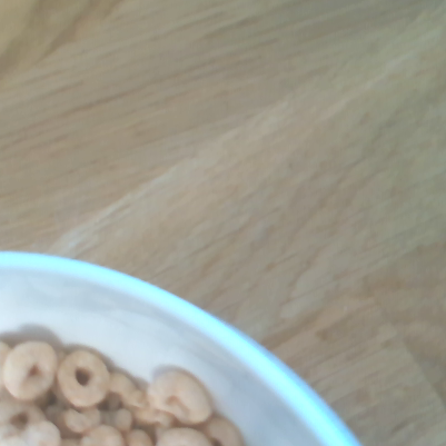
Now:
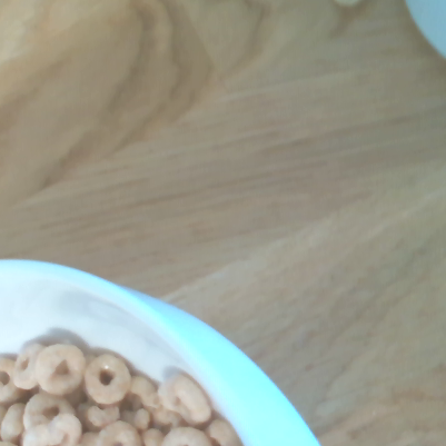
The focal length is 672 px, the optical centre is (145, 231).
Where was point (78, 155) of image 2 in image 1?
[4, 64]
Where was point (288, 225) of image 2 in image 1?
[237, 112]
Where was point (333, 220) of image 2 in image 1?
[285, 101]
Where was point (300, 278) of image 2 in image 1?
[256, 170]
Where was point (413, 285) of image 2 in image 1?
[381, 163]
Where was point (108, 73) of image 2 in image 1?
out of view
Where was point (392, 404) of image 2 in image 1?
[367, 297]
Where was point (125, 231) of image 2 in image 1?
[59, 140]
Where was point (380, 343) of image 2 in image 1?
[349, 231]
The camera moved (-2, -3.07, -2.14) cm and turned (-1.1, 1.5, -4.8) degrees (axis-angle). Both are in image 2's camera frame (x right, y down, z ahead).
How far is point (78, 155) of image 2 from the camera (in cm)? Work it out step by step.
Same point in image 1: (4, 64)
Lens distortion: small
Without the rotation = (4, 64) rotated by (1.1, -1.5, 4.8) degrees = (0, 37)
Disparity in y = 37 - 155 = -118 px
Pixels from centre = 37 - 231 = -194 px
Depth = (focal length * move down - pixels from centre * move ahead) / disparity = (672 * (-3.07) - (-194) * (-2.14)) / (-118) = (-2063.04 - 415.16) / (-118) = -2478.2 / (-118) = 21.0 cm
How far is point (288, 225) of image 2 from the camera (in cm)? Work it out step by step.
Same point in image 1: (237, 112)
Lens distortion: small
Without the rotation = (237, 112) rotated by (1.1, -1.5, 4.8) degrees = (230, 106)
Disparity in y = 106 - 225 = -119 px
Pixels from centre = 106 - 231 = -125 px
Depth = (focal length * move down - pixels from centre * move ahead) / disparity = (672 * (-3.07) - (-125) * (-2.14)) / (-119) = (-2063.04 - 267.5) / (-119) = -2330.54 / (-119) = 19.6 cm
